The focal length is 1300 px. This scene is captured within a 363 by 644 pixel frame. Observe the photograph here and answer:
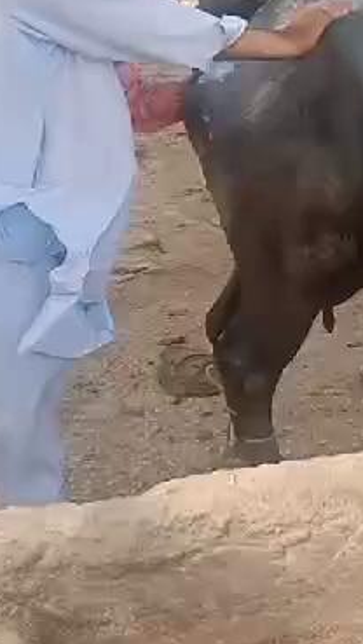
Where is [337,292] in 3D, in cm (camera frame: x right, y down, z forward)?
(37, -7, 306)

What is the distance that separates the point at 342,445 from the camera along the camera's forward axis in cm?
356

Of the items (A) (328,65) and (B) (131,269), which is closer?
(A) (328,65)

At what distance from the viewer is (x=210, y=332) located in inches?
131

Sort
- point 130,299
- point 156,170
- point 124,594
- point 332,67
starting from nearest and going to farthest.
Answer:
point 124,594
point 332,67
point 130,299
point 156,170

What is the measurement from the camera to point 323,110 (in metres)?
2.82

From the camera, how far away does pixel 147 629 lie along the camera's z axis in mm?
2300

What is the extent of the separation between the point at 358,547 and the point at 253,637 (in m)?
0.25

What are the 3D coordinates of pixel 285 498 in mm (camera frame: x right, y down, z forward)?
(182, 306, 2310)

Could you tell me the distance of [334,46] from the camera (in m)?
2.79

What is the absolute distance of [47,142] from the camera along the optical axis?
2.32 m

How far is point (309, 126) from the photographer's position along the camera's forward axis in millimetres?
2829

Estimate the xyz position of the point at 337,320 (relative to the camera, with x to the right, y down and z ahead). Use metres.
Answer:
(0.52, -0.01, 4.37)

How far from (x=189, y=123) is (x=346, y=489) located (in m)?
1.05

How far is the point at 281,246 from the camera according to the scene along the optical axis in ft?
9.66

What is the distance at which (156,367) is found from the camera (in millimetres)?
4022

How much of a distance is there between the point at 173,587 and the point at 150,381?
1682 millimetres

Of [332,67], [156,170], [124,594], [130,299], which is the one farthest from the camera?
[156,170]

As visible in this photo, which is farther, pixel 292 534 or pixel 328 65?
pixel 328 65

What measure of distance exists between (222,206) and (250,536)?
3.24 feet

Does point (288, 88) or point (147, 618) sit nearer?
point (147, 618)

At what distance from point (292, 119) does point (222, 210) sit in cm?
33

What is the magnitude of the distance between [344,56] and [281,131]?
21 centimetres
